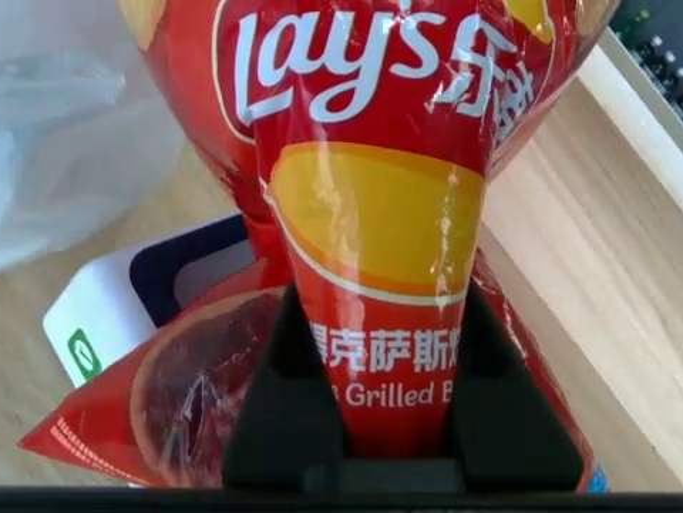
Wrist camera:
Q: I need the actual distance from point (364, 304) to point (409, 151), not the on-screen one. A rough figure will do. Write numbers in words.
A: Two centimetres
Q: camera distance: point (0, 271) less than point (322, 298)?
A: No
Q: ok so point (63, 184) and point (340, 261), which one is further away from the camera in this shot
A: Point (63, 184)
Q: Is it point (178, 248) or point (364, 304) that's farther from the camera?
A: Point (178, 248)
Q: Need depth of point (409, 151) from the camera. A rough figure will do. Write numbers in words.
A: Six centimetres
